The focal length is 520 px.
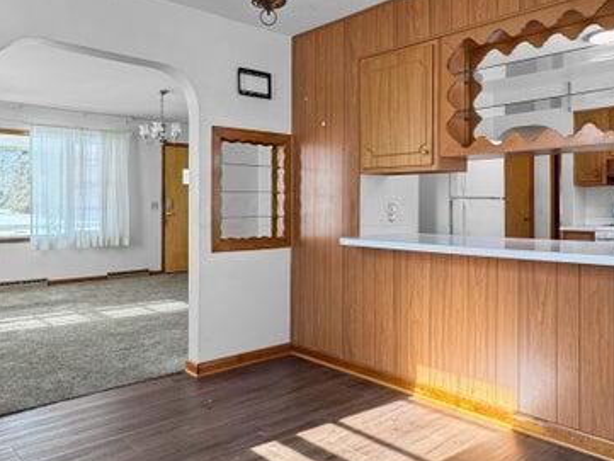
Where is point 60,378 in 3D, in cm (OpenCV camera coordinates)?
(-169, 101, 356)

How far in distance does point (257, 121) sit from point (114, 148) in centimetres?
464

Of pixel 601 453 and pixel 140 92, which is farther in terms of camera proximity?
pixel 140 92

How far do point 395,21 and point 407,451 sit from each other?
2664 mm

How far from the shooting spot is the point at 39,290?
699cm

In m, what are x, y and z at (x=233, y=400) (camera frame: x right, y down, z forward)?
(-0.46, 1.05, 3.24)

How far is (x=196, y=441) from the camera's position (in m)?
2.69

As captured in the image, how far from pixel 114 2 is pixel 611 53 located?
3035 mm

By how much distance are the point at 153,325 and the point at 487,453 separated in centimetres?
340

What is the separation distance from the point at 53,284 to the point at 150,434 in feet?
17.8

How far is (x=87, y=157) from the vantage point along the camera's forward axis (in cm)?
758

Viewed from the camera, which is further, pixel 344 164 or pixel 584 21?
pixel 344 164

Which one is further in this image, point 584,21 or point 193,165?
point 193,165

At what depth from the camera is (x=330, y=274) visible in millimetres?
3970

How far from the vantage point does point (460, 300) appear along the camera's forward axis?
10.3 ft

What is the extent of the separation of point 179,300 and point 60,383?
283 centimetres

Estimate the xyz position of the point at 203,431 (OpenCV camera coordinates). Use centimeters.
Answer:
(-56, 107, 281)

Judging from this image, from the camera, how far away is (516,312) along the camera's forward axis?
2.85 meters

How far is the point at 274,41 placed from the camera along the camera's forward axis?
163 inches

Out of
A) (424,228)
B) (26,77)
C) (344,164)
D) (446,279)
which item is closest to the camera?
(446,279)

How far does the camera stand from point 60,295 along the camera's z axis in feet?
21.7

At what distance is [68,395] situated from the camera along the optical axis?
3.27m

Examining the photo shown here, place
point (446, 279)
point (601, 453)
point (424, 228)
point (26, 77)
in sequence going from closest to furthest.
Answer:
point (601, 453), point (446, 279), point (26, 77), point (424, 228)
